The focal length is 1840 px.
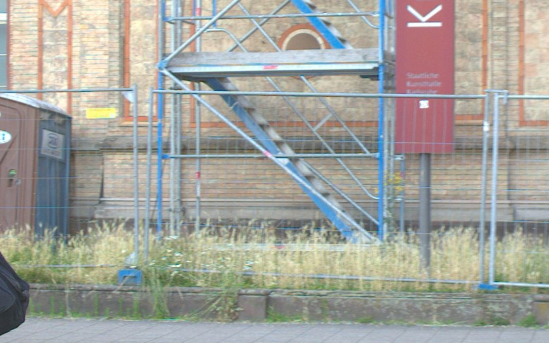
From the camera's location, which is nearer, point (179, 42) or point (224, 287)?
point (224, 287)

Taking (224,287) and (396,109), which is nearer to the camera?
(224,287)

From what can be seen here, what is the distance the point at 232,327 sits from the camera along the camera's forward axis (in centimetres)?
1760

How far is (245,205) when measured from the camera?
22565 mm

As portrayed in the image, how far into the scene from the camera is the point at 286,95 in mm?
18291

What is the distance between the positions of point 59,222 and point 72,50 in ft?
8.61

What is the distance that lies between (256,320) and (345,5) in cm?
573

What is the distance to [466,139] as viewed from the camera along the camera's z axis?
18569 millimetres

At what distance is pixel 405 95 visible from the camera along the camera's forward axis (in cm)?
2206

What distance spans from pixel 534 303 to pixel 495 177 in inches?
177

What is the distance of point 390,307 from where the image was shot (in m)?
17.7

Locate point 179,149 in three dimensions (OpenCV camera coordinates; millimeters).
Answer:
(-1178, -267, 22686)

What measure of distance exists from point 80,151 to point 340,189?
3.63 meters

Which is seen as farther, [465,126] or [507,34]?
[507,34]

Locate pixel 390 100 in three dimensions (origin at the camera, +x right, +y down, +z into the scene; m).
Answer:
(1.40, -0.86, 22.22)

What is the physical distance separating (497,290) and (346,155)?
498 cm

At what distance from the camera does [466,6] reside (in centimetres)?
1858

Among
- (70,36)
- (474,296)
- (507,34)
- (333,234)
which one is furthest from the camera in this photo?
(70,36)

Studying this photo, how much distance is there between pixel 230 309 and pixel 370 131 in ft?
16.0

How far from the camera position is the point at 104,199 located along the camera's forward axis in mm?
23852

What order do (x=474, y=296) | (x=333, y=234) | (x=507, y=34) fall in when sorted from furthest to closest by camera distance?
(x=507, y=34) → (x=333, y=234) → (x=474, y=296)

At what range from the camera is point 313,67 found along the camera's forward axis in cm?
2024

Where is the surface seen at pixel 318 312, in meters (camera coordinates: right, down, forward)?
(0.43, 1.36, 17.85)
